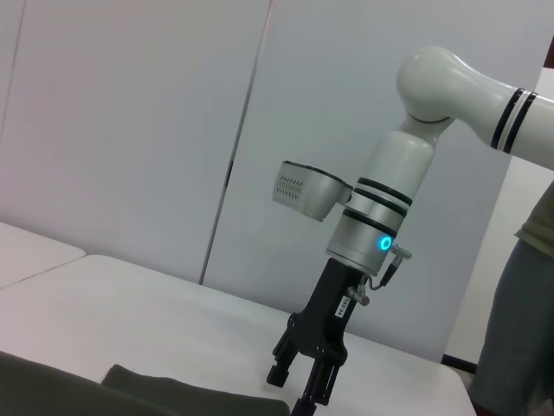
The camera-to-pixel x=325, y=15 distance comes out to 29.9 inches.
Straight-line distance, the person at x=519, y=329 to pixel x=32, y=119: 38.7 inches.
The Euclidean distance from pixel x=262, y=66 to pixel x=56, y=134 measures 13.6 inches.
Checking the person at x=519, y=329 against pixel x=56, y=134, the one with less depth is pixel x=56, y=134.
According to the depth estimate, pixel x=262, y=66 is 30.7 inches from the camera.
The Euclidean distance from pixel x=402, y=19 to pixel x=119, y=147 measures 18.1 inches.
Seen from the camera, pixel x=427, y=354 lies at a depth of 31.3 inches.
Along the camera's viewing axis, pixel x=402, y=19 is 29.3 inches out.
